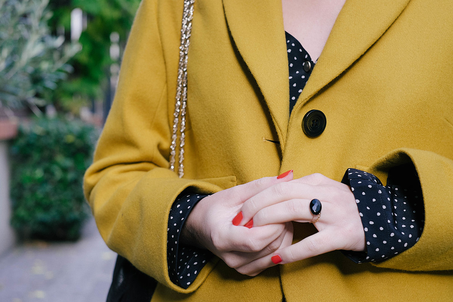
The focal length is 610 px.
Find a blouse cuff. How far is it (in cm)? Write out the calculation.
Position in the image: (183, 252)
Edge pixels: (182, 193), (185, 288)
Span in pixels = sqrt((185 - 182)**2 + (288 - 193)**2) = 95 px
Physical span ~ 10.3 cm
Distance from the camera = focal length * physical span / span in pixels = 610 * 10.3 / 95 = 66.1 cm
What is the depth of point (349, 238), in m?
0.582
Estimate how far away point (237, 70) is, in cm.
69.5
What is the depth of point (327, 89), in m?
0.652
